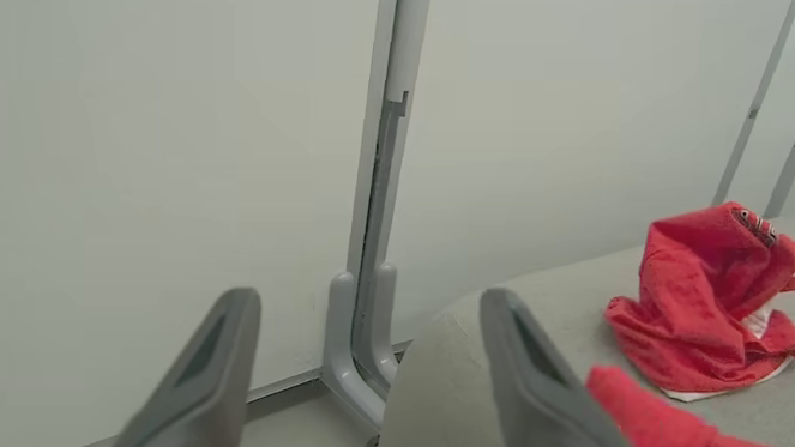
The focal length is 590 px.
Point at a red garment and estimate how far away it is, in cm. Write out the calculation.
Position in the image: (718, 261)
Edges: (687, 213), (731, 388)
Span in pixels = √((731 − 687)² + (388 − 213)²) = 180 px
Actual span ≈ 14.9 cm
Depth = focal length × actual span ÷ span in pixels = 590 × 14.9 ÷ 180 = 48.8 cm
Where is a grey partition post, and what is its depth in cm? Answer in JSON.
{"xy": [361, 291], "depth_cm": 88.6}
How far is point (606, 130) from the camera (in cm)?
105.4
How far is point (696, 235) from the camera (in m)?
0.503
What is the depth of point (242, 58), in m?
0.616
